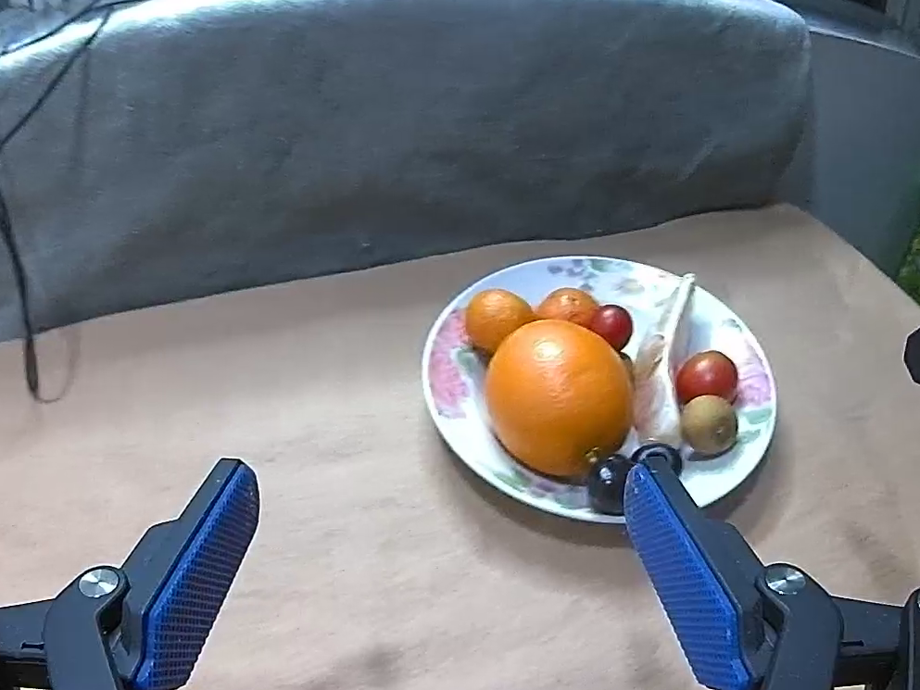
In the comparison between the flowered plate and the large orange at x=558, y=394, the closer to the camera is the large orange.
Out of the tan cloth at x=434, y=657 and the grey blanket-covered backrest, the one further from the camera is the grey blanket-covered backrest.
The large orange at x=558, y=394 measures 61 mm across.
The small dark round fruit at x=610, y=473 and the flowered plate at x=450, y=364 sit about 104 mm from each other.
